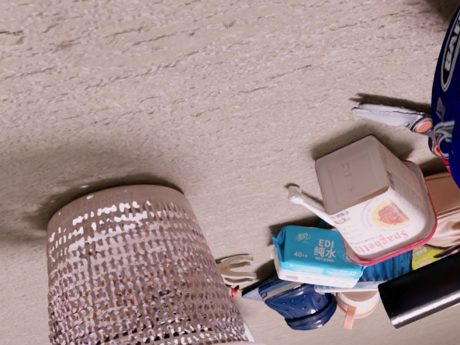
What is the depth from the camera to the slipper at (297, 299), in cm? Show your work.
Edges: (258, 286), (329, 320)
Actual size across the line of sight ~ 13.3 cm
Size in pixels = sqrt((329 - 258)**2 + (320 - 286)**2) = 79 px
Focal length ~ 710 px
Distance from the camera = focal length * actual size / size in pixels = 710 * 13.3 / 79 = 119.5 cm
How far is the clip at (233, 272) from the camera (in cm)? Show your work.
Edges: (217, 269), (254, 259)
Actual size across the line of sight ~ 5.5 cm
Size in pixels = sqrt((254 - 217)**2 + (269 - 259)**2) = 38 px
Distance from the camera = focal length * actual size / size in pixels = 710 * 5.5 / 38 = 102.8 cm
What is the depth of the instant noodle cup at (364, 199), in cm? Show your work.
Edges: (353, 142), (403, 252)
Actual size across the line of sight ~ 13.8 cm
Size in pixels = sqrt((403 - 353)**2 + (252 - 142)**2) = 121 px
Distance from the camera = focal length * actual size / size in pixels = 710 * 13.8 / 121 = 81.0 cm
